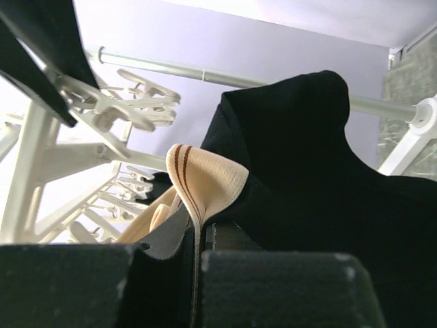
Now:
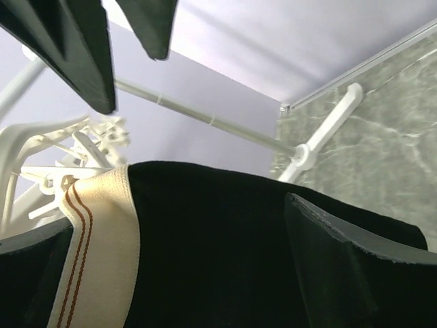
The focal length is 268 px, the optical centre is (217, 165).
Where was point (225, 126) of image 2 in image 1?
hidden
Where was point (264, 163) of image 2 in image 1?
[369, 135]
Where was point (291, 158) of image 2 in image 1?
[410, 122]
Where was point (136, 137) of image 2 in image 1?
[200, 124]
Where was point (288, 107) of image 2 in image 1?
[401, 52]
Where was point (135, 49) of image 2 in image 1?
[190, 24]
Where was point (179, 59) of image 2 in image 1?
[241, 24]
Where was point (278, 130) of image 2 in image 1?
[386, 87]
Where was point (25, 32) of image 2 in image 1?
moved
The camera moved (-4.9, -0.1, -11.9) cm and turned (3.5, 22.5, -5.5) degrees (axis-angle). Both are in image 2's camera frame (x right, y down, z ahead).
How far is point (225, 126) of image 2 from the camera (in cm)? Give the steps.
Match in image 1: hidden, so can't triangulate
Depth ≈ 53.9 cm
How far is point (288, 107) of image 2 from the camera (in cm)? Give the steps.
Match in image 1: (401, 52)
Lens distortion: small
With the camera's turn undone = (401, 52) rotated by (-3.5, -22.5, 5.5) degrees = (279, 98)
Disparity in x = 279 - 288 = -9 px, too small to triangulate
Depth ≈ 79.7 cm
